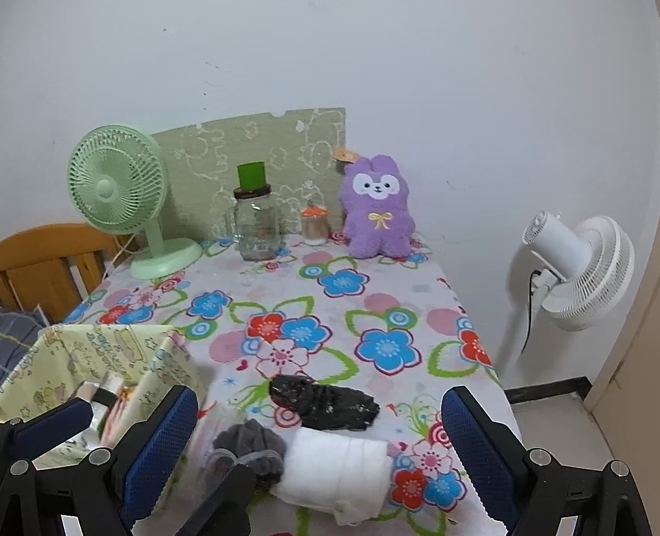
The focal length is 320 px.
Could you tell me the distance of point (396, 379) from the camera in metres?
0.335

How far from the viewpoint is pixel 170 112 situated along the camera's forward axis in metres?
0.614

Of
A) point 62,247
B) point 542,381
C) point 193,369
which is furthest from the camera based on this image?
point 542,381

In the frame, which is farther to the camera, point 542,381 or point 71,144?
point 542,381

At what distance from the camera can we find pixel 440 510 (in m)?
0.195

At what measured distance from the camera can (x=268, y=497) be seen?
21.4 centimetres

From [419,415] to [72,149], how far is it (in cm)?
97.9

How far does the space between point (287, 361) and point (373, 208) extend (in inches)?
13.58

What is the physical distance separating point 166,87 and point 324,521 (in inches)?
32.35

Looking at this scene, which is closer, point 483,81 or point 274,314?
point 274,314

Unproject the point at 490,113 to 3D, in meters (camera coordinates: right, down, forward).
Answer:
(0.367, -0.362, 0.612)

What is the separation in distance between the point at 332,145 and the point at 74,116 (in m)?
0.696

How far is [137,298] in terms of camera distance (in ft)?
1.711

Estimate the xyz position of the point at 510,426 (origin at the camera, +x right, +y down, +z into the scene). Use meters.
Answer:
(0.187, 0.156, 0.260)

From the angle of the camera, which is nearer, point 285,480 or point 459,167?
point 285,480

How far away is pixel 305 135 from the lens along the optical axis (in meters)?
0.653

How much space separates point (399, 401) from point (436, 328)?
0.140m

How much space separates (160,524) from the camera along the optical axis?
0.581ft

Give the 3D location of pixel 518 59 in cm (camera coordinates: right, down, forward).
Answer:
(44.2, -50.4, 53.8)

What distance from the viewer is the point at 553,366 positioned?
970 millimetres

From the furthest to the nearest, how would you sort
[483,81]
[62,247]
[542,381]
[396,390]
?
[542,381] → [62,247] → [483,81] → [396,390]

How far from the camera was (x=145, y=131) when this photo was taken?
627 millimetres

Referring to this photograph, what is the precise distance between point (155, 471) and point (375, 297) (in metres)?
0.436
